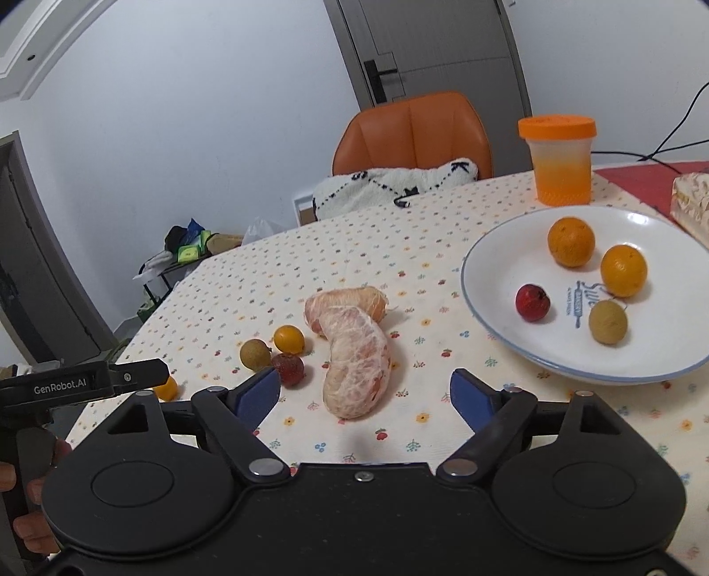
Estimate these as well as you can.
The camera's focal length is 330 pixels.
- What margin of depth does the surface at (220, 169) have over the surface at (323, 245)?
- ~46.9 inches
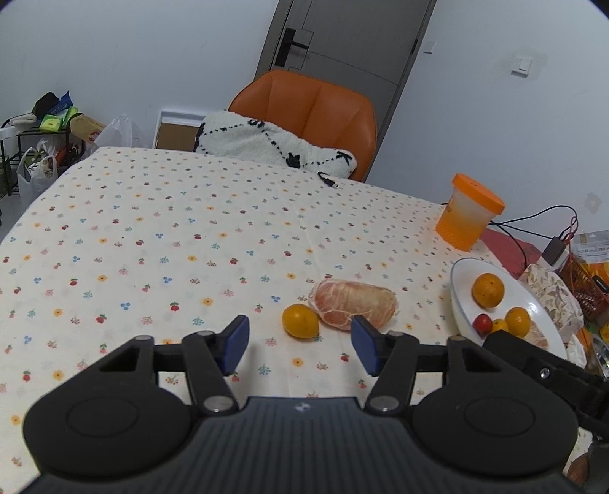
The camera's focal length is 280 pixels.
- What margin of depth does the surface at (421, 144) have over the surface at (340, 287)?
- ~44.2 inches
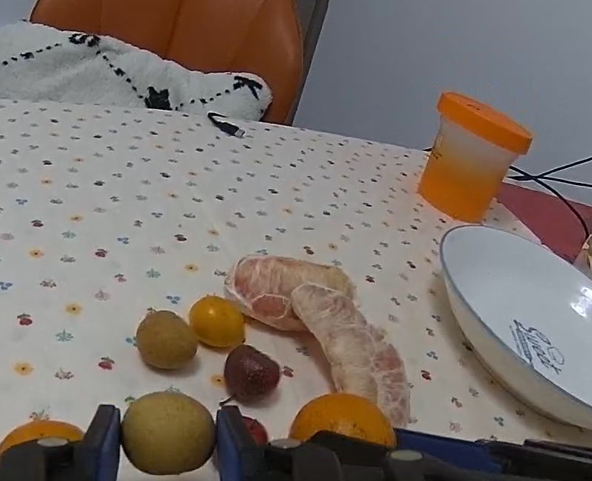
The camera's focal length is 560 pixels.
- What margin of depth does the surface at (354, 345) have over the surface at (133, 474)?
- ~2.9 inches
